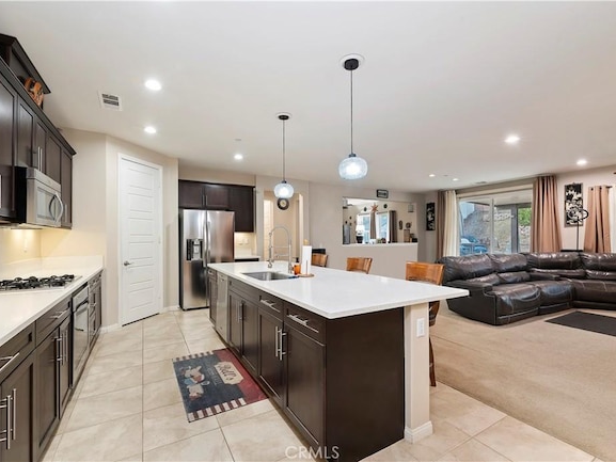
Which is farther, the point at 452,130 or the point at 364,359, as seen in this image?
the point at 452,130

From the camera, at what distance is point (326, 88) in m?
2.75

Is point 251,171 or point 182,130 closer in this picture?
point 182,130

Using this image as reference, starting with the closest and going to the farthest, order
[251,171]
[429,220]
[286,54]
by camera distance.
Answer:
[286,54]
[251,171]
[429,220]

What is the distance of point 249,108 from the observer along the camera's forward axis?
321cm

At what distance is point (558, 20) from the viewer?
1.90m

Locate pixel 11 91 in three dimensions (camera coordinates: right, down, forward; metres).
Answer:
(-1.99, -0.94, 2.03)

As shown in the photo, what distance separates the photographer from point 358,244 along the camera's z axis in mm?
8235

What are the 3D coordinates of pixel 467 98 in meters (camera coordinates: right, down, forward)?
(1.58, -1.32, 2.99)

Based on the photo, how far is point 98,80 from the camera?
2654 millimetres

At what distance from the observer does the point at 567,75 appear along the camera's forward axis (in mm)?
2544

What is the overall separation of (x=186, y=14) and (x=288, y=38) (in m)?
0.65

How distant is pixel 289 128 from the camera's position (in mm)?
3806

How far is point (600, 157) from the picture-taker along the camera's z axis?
17.0 feet

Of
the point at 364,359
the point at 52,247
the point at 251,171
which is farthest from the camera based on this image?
the point at 251,171

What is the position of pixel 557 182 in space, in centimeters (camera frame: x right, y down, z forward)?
(550, -106, 660)

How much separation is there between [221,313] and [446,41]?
343 centimetres

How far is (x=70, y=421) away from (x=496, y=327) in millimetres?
4754

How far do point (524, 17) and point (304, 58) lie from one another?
144 cm

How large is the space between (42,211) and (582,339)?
19.1 feet

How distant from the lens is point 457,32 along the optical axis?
2.01 m

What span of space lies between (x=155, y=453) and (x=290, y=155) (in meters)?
4.21

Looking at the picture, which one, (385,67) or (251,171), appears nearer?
(385,67)
